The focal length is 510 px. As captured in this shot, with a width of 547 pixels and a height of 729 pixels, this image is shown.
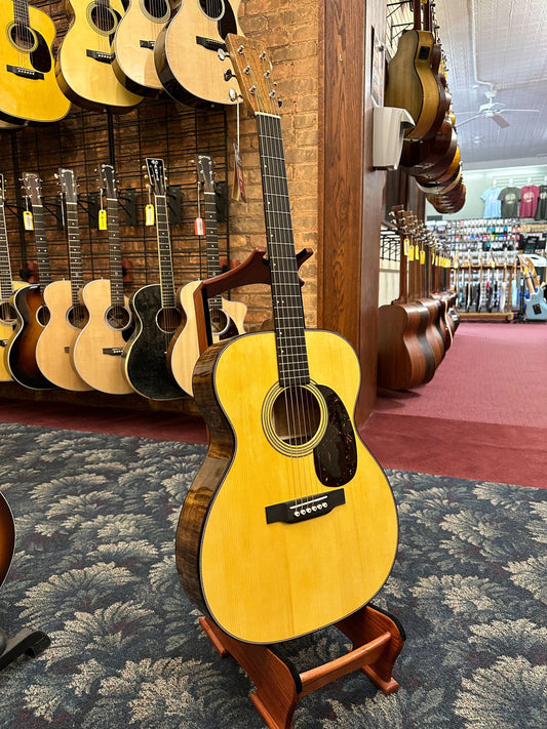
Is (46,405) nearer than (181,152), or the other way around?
(181,152)

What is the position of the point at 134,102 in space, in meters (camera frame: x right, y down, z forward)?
(-0.76, -1.44, 2.78)

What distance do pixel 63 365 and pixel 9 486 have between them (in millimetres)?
1035

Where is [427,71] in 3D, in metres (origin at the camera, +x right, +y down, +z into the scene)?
(0.98, -1.87, 3.25)

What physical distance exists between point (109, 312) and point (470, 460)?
2114 millimetres

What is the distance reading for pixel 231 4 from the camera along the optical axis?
8.29 feet

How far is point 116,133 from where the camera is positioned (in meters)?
3.13

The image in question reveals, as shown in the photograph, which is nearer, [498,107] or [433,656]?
[433,656]

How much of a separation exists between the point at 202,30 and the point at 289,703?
273 cm

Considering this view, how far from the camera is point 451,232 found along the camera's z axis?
11422 mm

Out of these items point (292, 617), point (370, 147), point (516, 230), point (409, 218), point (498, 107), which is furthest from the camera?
point (516, 230)

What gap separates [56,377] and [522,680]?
106 inches

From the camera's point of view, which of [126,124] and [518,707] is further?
[126,124]

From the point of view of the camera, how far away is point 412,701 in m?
1.03

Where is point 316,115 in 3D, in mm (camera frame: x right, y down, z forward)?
(218, -1260, 2572)

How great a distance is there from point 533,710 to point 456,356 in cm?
493

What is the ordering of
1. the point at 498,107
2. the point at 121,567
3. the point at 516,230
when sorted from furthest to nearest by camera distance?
the point at 516,230 → the point at 498,107 → the point at 121,567

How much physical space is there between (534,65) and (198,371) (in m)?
8.04

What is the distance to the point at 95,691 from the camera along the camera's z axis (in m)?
1.06

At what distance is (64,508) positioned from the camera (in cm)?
192

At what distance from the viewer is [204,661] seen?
1152mm

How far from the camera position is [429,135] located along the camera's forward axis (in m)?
3.42

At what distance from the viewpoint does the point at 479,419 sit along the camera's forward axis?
3.10 m
